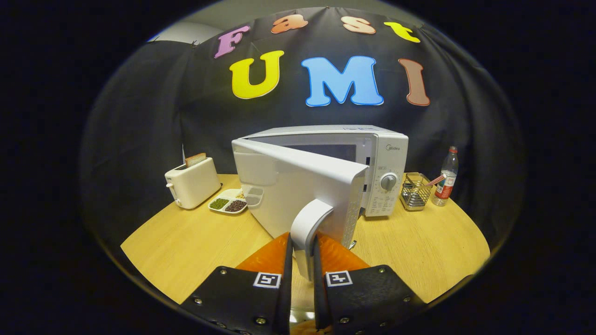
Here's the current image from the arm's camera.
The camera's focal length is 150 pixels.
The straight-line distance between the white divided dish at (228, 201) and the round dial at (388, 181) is 20.2 in.
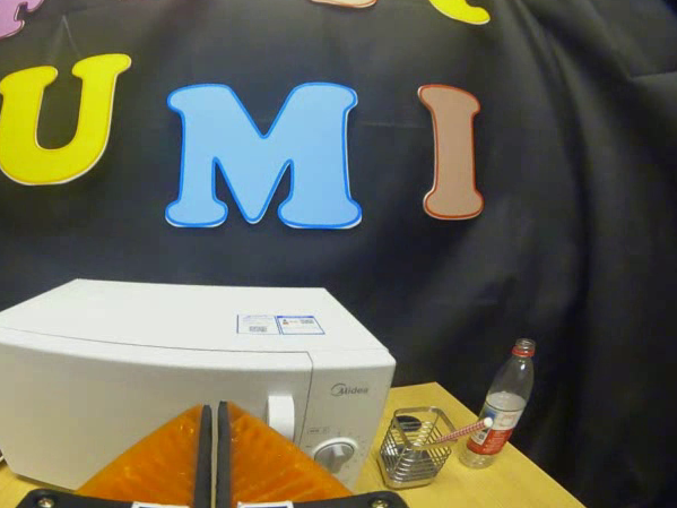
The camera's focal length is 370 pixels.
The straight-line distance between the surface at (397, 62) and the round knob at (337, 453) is 28.7 in.
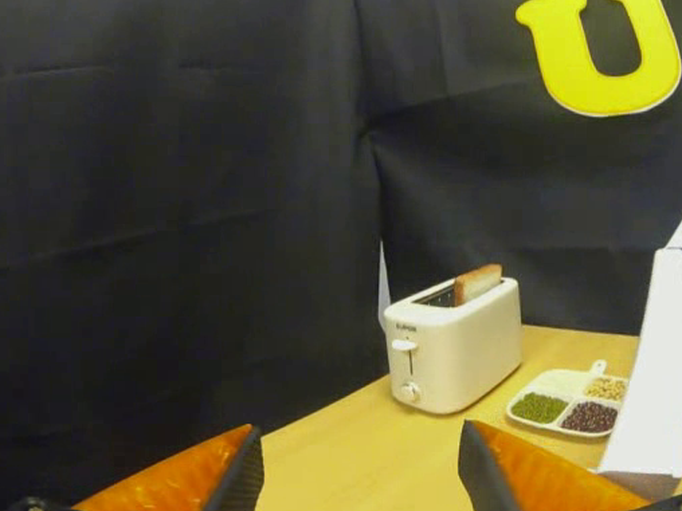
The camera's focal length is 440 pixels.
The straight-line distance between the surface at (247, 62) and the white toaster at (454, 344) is 29.2 in.
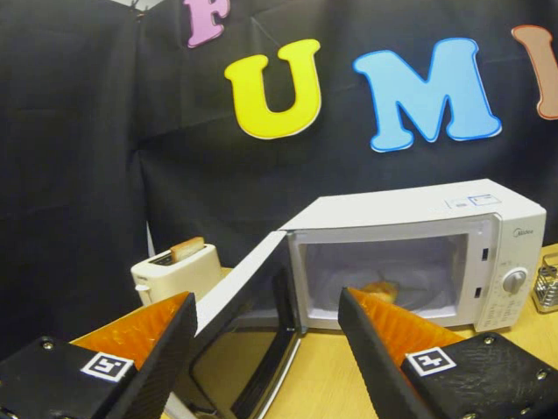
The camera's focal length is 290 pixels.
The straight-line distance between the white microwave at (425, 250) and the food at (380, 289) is 7.6 in.
